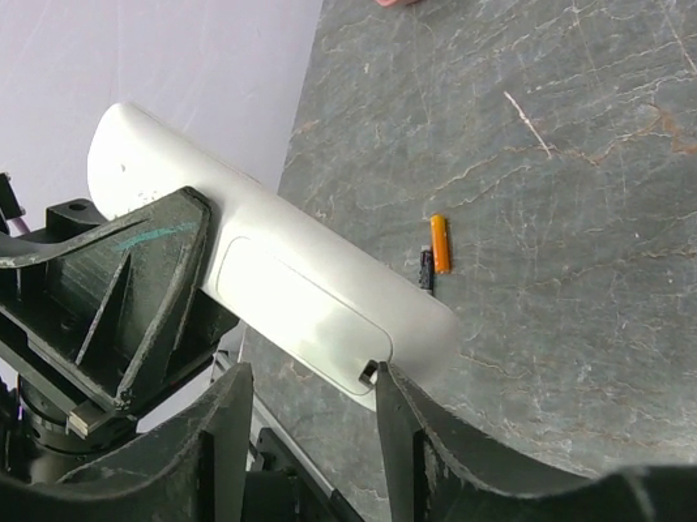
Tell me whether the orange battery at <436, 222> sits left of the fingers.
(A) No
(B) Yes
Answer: A
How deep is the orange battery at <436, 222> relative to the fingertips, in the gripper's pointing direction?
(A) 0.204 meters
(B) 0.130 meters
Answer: A
